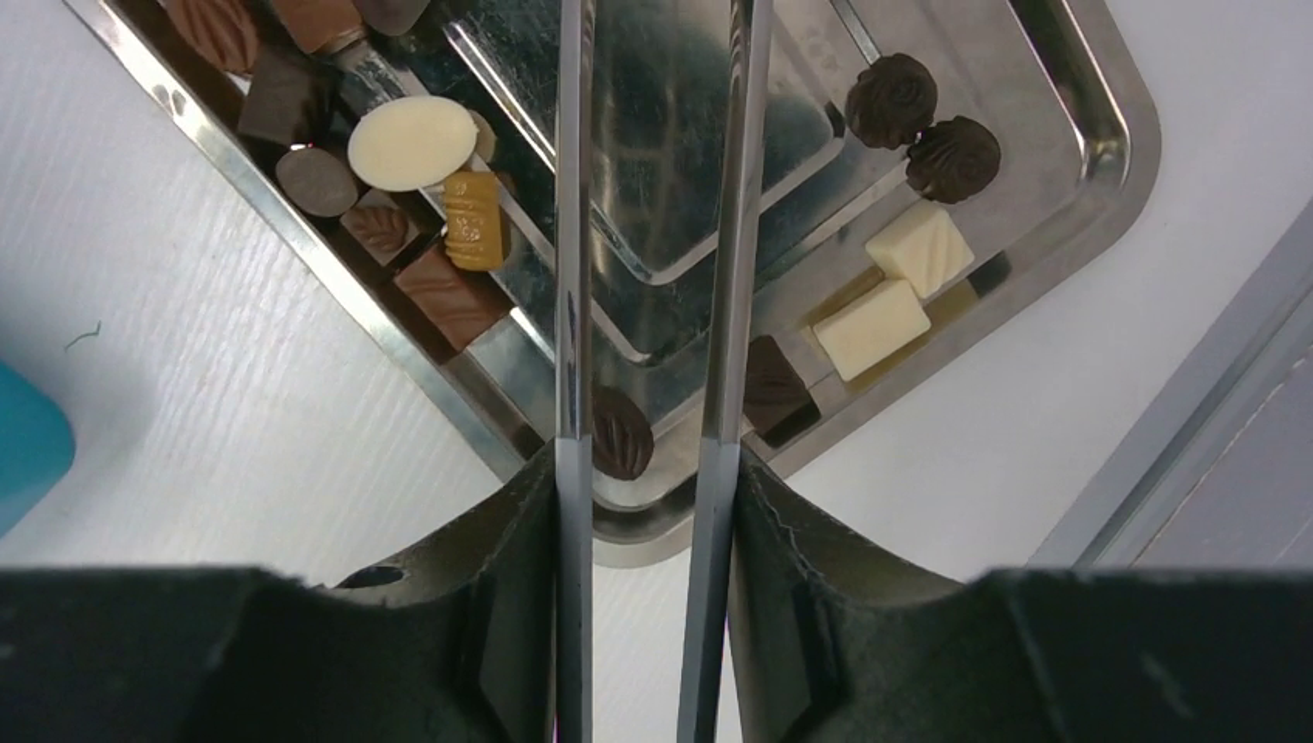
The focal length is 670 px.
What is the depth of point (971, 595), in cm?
3.8
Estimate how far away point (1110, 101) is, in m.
0.223
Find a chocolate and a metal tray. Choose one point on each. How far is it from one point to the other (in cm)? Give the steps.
Chocolate: pixel (954, 158), depth: about 22.0 cm
Metal tray: pixel (1027, 61), depth: about 22.7 cm
Offset in the image plane: about 4.6 cm
Depth offset = 22.7 - 22.0 = 0.7 cm
Distance = sqrt(offset in the image plane^2 + depth offset^2) = sqrt(4.6^2 + 0.7^2) = 4.7 cm
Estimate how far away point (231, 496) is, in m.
0.256
